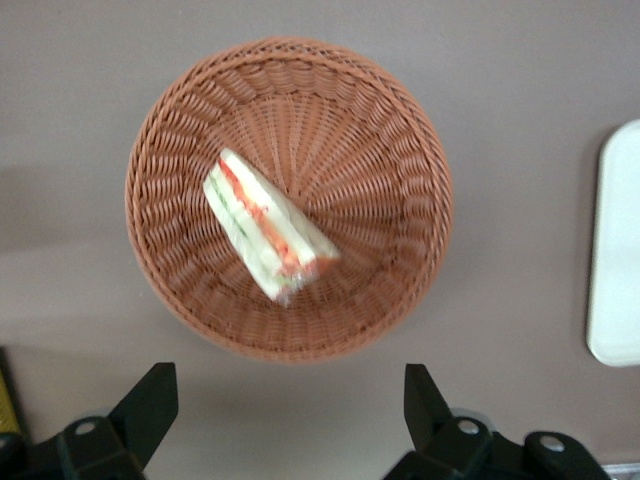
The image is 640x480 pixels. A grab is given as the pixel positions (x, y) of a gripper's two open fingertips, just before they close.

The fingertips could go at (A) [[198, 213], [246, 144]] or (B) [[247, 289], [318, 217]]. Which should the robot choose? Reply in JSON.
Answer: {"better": "B", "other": "off_balance"}

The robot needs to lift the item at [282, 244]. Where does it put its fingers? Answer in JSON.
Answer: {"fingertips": [[236, 274], [303, 201]]}

